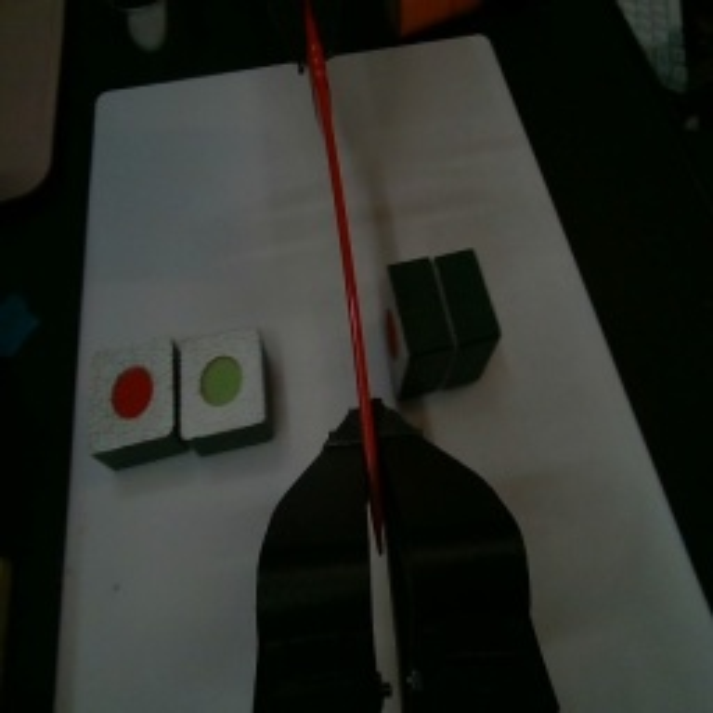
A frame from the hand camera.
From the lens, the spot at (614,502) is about 7.8 inches away.
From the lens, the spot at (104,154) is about 10.6 inches away.
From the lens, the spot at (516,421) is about 8.4 inches away.
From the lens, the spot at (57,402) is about 8.5 inches away.
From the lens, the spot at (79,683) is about 6.8 inches away.
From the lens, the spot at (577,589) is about 7.3 inches away.
